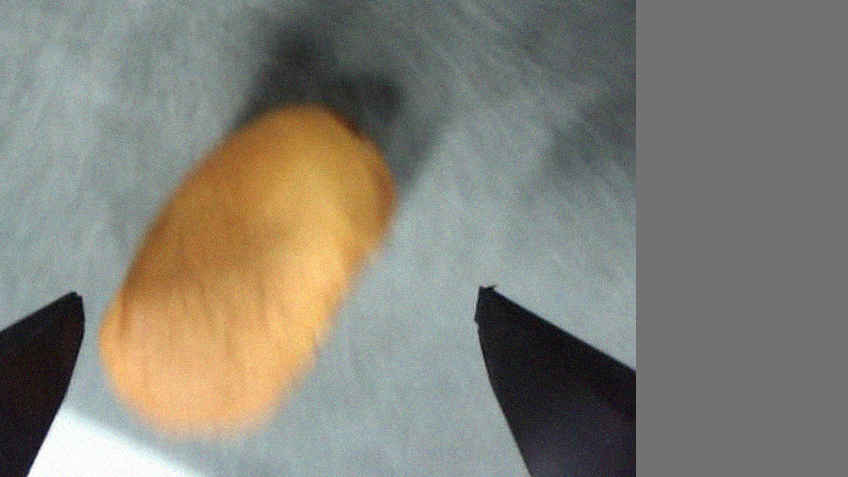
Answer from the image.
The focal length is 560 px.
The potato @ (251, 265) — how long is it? Roughly 8.8 centimeters.
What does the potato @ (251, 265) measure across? Roughly 4.7 centimeters.
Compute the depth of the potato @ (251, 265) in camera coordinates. Roughly 12.2 centimeters.
